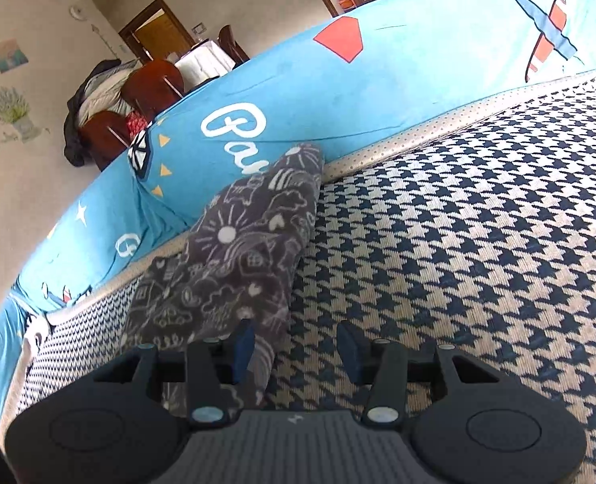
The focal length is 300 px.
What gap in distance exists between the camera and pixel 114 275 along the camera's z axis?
502mm

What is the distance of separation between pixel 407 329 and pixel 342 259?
0.089 metres

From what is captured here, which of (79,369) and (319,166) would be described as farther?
(79,369)

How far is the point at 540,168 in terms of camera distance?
197mm

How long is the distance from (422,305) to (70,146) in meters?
1.882

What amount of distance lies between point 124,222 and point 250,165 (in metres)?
0.249

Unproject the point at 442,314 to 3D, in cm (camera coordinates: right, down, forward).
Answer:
(9.8, 4.8, 18.0)

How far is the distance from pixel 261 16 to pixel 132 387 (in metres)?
4.136

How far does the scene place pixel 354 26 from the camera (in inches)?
11.20

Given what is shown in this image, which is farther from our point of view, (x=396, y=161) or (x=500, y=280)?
(x=396, y=161)

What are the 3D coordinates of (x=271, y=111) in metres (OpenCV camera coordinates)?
(-0.032, -0.162, 0.342)

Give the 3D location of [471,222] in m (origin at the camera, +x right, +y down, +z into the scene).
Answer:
(0.140, -0.018, 0.211)

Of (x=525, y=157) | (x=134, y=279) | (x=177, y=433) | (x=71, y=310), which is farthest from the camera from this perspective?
(x=71, y=310)

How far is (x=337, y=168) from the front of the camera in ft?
1.110

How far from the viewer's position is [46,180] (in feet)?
3.934

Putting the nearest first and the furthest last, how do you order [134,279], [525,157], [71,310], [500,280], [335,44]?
[500,280], [525,157], [335,44], [134,279], [71,310]

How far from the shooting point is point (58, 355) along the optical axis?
1.513 feet

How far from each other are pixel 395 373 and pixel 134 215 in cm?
47.4

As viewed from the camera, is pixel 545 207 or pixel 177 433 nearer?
pixel 177 433

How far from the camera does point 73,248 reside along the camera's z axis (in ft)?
1.636

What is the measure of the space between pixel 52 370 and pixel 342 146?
2.358ft

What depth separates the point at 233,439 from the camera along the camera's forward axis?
0.046m

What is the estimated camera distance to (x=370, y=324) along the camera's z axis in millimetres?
204
